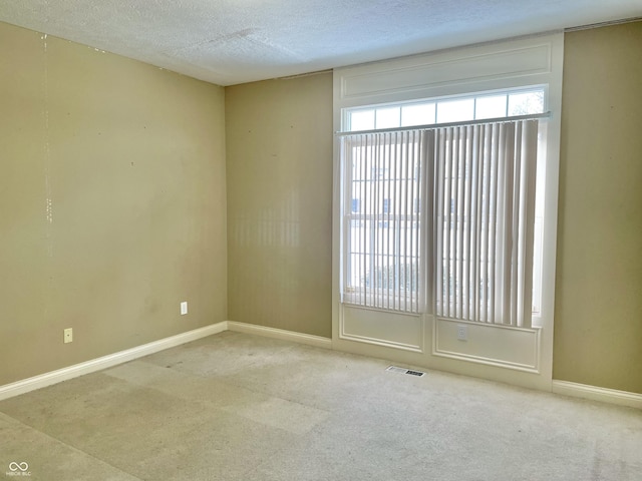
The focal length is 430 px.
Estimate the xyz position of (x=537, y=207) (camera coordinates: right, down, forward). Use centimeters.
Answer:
(160, -24, 322)

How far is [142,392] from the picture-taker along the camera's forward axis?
3.16m

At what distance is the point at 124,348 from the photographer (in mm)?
3818

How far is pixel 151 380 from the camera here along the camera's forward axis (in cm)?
338

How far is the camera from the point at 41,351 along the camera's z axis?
10.6 feet

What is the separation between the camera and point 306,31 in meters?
3.12

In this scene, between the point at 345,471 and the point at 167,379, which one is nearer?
the point at 345,471

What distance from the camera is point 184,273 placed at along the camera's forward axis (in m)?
4.35

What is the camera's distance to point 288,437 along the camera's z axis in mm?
2531

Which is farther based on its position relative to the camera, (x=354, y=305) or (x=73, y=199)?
(x=354, y=305)

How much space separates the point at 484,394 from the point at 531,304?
2.45 feet

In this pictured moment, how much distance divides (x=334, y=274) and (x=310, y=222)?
56 centimetres

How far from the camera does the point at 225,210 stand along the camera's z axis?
480 cm

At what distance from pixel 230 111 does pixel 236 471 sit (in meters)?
3.63

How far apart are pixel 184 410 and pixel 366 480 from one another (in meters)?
1.36

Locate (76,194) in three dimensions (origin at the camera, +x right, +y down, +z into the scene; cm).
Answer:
(-193, -36, 342)

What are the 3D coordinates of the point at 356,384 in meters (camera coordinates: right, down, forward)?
(0.27, 1.11, 3.33)

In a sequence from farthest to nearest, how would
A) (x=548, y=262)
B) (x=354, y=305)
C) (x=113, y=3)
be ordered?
(x=354, y=305), (x=548, y=262), (x=113, y=3)

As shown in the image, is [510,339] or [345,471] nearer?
[345,471]

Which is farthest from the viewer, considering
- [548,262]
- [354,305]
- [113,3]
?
[354,305]

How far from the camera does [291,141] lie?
4320mm

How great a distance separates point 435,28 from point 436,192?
3.95ft

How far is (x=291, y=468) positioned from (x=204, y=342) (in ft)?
7.85
